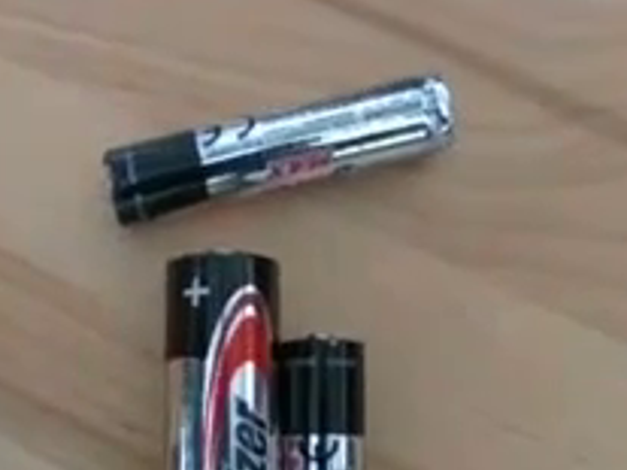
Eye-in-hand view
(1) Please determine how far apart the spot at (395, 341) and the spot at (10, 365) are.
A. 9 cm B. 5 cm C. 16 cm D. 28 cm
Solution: B.
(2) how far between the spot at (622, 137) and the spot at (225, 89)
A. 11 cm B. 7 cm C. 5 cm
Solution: C.
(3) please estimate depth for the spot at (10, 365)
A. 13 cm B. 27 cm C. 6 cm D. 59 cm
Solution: A.
